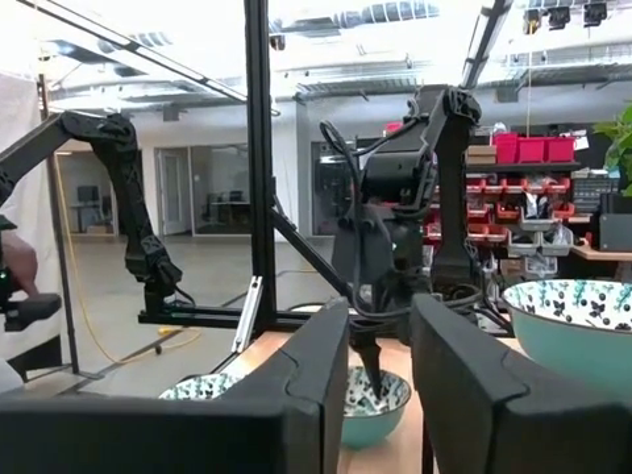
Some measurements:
Give the range difference of the spot at (317, 194) relative to the bowl located at (364, 394).
1: 488 centimeters 2: 183 centimeters 3: 299 centimeters
1
Tell me how far into the scene the spot at (196, 178) sits, measured from the camera.
1: 550 centimeters 2: 991 centimeters
1
Measure the straight-line distance from the bowl located at (364, 394) to the spot at (196, 178).
1: 534 centimeters 2: 273 centimeters 3: 139 centimeters 4: 71 centimeters
1
Depth check: is the spot at (228, 186) in front of the spot at (618, 371) from the camera's point of view?
1: No 2: Yes
1
How far is the spot at (323, 113) beyond the spot at (320, 383) as seen from the camera?
1: 144 centimeters 2: 74 centimeters 3: 536 centimeters 4: 278 centimeters
3
What's the depth to the spot at (494, 370)?
1: 6 centimeters 2: 12 centimeters
1
